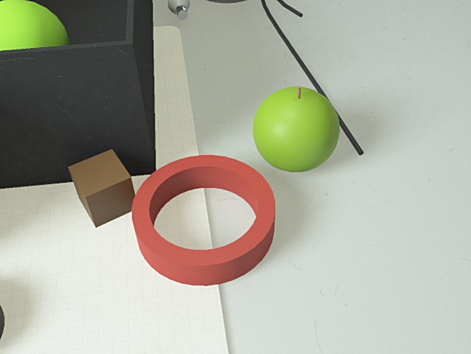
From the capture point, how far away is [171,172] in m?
0.39

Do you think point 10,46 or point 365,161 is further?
point 365,161

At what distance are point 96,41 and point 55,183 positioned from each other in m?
0.20

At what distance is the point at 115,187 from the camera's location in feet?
1.23

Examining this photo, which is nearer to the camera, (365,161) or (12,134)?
(12,134)

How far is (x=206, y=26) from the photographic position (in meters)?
0.58

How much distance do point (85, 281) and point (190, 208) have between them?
0.09 metres

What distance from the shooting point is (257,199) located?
37.5cm

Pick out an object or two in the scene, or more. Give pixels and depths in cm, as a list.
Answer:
- bulb (179, 8): 57.4 cm

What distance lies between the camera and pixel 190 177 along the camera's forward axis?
15.89 inches

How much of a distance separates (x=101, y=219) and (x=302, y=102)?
0.556 ft

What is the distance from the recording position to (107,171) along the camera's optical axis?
0.38m

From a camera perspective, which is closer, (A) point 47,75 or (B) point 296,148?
(A) point 47,75

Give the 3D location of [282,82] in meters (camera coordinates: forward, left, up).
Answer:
(0.511, -0.045, 0.091)

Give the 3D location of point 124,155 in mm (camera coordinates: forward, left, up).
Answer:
(408, 85, 16)

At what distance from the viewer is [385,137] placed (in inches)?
17.91

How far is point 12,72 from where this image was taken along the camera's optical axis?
34.4cm

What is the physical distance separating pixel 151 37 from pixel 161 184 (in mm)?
210
